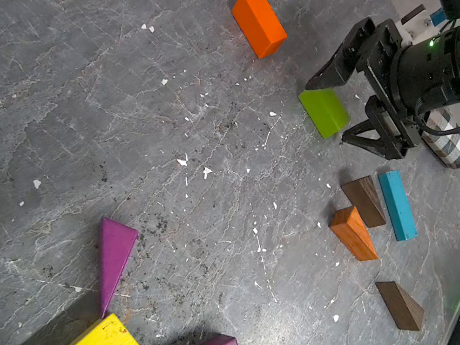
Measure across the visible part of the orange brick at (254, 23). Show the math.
True span: about 3.9 cm
Endpoints: (242, 31), (274, 13)
Apparent span = sqrt((274 - 242)^2 + (31 - 13)^2) = 37 px
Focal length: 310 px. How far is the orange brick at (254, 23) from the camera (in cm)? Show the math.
Distance = focal length * true span / apparent span = 310 * 3.9 / 37 = 32.7 cm
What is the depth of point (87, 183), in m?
0.242
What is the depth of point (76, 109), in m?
0.249
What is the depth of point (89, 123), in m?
0.252
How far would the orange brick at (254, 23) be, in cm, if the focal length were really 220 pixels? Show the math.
Distance = focal length * true span / apparent span = 220 * 3.9 / 37 = 23.2 cm
